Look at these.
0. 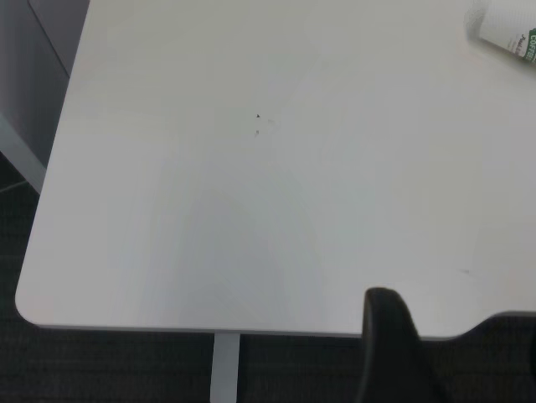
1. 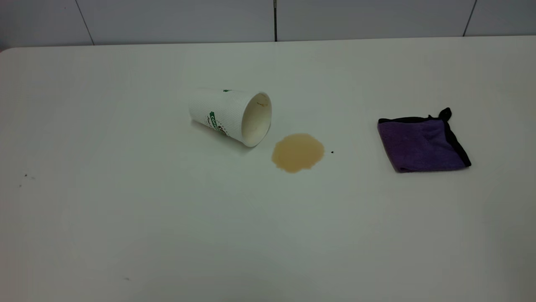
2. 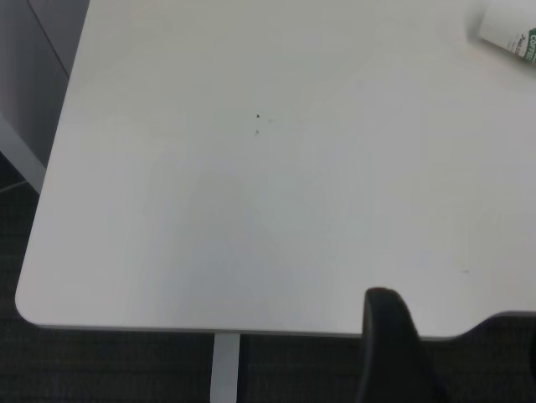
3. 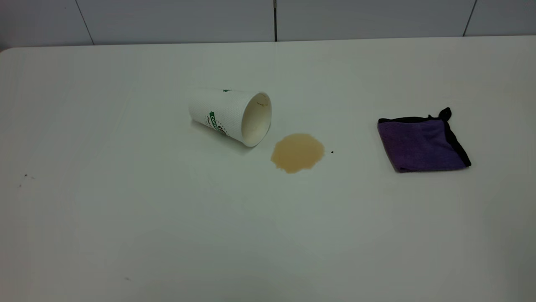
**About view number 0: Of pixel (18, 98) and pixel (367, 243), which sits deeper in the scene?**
Pixel (18, 98).

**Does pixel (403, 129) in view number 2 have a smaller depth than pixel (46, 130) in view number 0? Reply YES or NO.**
YES.

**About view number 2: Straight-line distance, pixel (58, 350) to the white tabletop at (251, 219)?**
About 104.0 cm.

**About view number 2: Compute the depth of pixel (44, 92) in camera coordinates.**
About 71.6 cm.

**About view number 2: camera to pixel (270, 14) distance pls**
About 64.4 cm.

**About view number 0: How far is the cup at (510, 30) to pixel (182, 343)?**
About 106.6 cm.

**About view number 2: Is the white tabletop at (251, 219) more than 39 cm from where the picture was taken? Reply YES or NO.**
YES.

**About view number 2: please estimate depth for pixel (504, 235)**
About 51.4 cm.

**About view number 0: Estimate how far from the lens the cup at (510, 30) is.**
About 56.4 cm.

